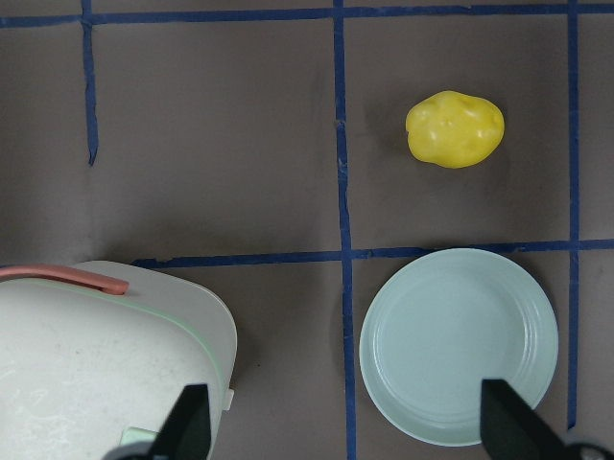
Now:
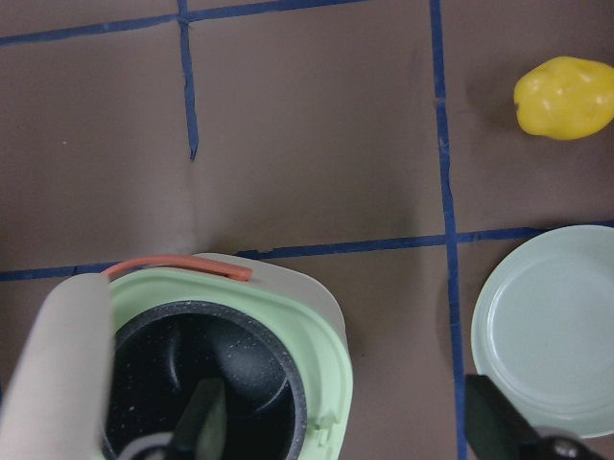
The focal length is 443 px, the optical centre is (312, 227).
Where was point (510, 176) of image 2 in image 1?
[403, 198]
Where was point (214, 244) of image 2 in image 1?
[110, 252]
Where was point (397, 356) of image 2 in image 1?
[291, 367]
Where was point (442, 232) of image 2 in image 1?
[338, 248]
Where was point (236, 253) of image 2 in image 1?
[133, 261]
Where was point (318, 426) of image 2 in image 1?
hidden
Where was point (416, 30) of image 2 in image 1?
[321, 53]
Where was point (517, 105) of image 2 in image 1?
[408, 134]
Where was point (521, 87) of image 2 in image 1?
[411, 117]
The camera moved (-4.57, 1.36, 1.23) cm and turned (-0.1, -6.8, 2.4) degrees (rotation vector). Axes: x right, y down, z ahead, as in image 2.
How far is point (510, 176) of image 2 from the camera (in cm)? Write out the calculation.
Match in image 1: (403, 198)
Lens distortion: small
With the camera's turn undone = (403, 198) rotated by (0.1, 6.8, -2.4) degrees = (458, 191)
Disparity in x = 458 - 510 = -52 px
Pixels from centre = 458 - 312 = 146 px
Depth = (focal length * move right - pixels from centre * move ahead) / disparity = (443 * (-4.57) - 146 * 1.23) / (-52) = (-2024.51 - 179.58) / (-52) = -2204.09 / (-52) = 42.4 cm
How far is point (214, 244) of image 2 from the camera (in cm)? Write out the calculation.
Match in image 1: (110, 252)
Lens distortion: small
With the camera's turn undone = (110, 252) rotated by (0.1, 6.8, -2.4) degrees = (172, 257)
Disparity in x = 172 - 214 = -42 px
Pixels from centre = 172 - 312 = -140 px
Depth = (focal length * move right - pixels from centre * move ahead) / disparity = (443 * (-4.57) - (-140) * 1.23) / (-42) = (-2024.51 - (-172.2)) / (-42) = -1852.31 / (-42) = 44.1 cm
